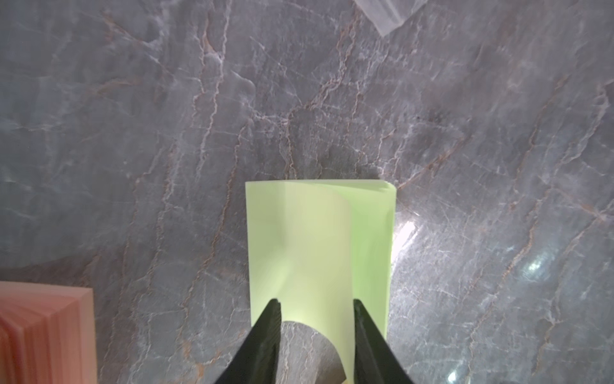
<question>how far is it the spot at [375, 84] to the spot at [271, 40]
Use inches. Number only.</question>
<answer>2.2</answer>
<question>how far is it the spot at [321, 51] to the spot at [443, 217]
Use inches. Number only.</question>
<answer>4.3</answer>
<question>how far is it the spot at [530, 306] to the spot at [142, 294]
Use inches. Number only.</question>
<answer>9.3</answer>
<question>Compare the depth of the spot at [530, 306] and the spot at [321, 51]. Which is farther?</question>
<answer>spot at [530, 306]</answer>
